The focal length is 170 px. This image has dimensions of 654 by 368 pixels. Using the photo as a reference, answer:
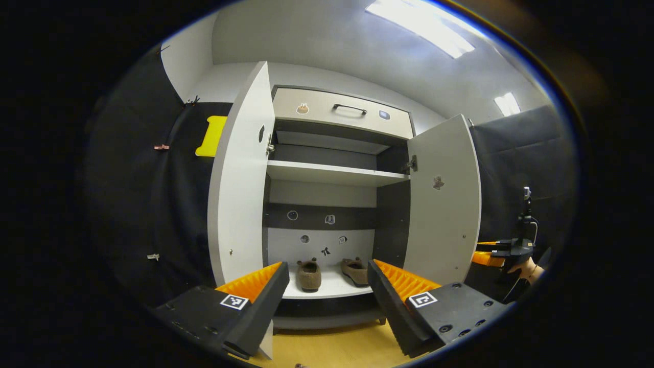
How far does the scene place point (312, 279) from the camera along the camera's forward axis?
0.44 meters

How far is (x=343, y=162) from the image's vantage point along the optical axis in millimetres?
768

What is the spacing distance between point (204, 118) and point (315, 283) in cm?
118.8

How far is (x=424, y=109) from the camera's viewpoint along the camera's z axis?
192.1 centimetres

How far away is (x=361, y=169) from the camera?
50.3 cm

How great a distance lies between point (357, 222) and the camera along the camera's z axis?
0.73 metres

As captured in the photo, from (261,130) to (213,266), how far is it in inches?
11.87

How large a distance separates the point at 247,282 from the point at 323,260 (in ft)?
2.17

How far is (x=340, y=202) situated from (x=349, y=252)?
0.28 metres

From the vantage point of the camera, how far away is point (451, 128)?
32.6 cm

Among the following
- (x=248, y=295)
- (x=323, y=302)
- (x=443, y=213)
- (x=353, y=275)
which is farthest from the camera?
(x=323, y=302)

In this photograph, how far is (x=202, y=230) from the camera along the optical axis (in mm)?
688

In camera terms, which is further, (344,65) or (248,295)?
(344,65)

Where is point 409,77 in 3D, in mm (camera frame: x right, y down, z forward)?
(1103, -1659, 1474)

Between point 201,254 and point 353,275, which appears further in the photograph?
point 201,254

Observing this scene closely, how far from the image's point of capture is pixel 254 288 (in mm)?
88

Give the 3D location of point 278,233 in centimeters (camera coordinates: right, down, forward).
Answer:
(-20.7, 22.9, 66.3)

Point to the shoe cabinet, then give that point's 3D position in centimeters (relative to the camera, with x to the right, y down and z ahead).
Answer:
(337,110), at (3.7, -29.7, 49.6)
